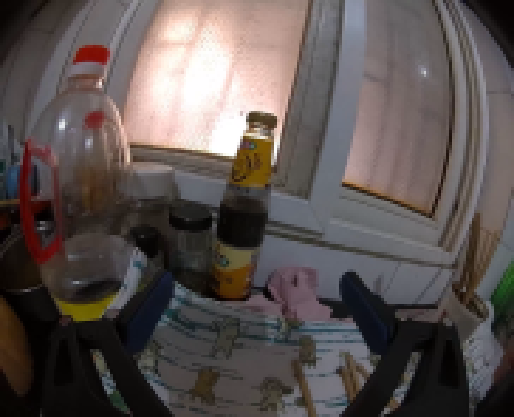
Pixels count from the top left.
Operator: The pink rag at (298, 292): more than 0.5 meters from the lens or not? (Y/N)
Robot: N
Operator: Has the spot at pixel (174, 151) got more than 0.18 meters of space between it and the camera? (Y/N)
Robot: Y
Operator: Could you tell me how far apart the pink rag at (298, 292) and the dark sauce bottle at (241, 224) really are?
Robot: 0.120 meters
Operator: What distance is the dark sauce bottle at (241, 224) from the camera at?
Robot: 0.212 meters
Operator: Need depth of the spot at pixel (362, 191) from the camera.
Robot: 0.331 meters
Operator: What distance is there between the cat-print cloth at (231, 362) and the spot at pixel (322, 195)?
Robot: 0.233 meters
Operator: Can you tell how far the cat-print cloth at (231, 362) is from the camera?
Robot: 0.163 meters
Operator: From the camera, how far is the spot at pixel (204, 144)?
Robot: 0.297 meters
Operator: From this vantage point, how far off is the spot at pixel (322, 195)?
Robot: 0.256 meters
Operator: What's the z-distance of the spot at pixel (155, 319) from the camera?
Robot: 0.073 meters
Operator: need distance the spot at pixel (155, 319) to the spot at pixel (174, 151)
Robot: 0.288 meters
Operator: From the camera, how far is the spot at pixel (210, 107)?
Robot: 0.273 meters
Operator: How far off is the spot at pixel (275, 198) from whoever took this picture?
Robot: 0.266 meters
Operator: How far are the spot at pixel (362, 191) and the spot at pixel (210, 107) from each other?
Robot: 0.306 meters
